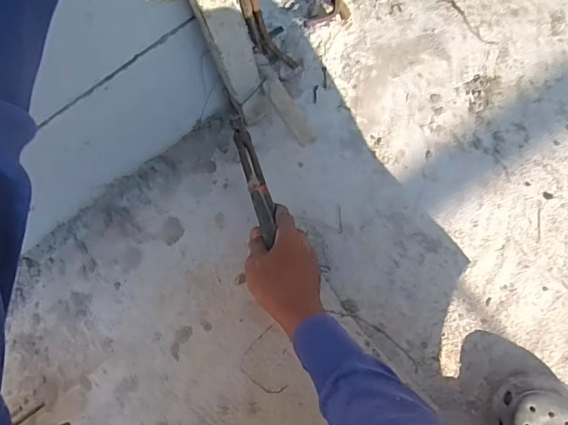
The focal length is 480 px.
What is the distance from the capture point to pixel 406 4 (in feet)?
2.13

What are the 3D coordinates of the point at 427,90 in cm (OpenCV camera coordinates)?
(18.9, -16.1, 63.4)

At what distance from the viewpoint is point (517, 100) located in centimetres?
62.1

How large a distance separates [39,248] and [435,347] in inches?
20.55

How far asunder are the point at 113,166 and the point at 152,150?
52mm

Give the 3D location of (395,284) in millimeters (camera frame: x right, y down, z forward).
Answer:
(142, 91, 606)

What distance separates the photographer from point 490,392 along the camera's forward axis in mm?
569

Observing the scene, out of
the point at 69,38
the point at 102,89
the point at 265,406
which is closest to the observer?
the point at 69,38

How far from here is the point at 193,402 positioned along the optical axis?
0.60 m

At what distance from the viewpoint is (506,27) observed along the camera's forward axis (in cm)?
63.1

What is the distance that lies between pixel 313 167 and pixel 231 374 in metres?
0.28

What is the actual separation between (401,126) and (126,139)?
0.34 m

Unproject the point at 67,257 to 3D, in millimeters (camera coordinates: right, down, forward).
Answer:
(-289, 60, 638)

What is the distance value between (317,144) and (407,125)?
120mm

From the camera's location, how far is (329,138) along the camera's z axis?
630 millimetres

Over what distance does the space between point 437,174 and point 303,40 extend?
24.9cm

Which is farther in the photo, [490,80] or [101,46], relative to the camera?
[490,80]

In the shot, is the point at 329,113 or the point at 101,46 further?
the point at 329,113

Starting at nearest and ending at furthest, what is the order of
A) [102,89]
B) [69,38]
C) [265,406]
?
[69,38], [102,89], [265,406]

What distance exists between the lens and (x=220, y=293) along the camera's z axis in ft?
2.03

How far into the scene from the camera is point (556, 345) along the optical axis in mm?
573

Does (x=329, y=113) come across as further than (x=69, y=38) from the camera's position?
Yes

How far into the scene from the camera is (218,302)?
618 millimetres
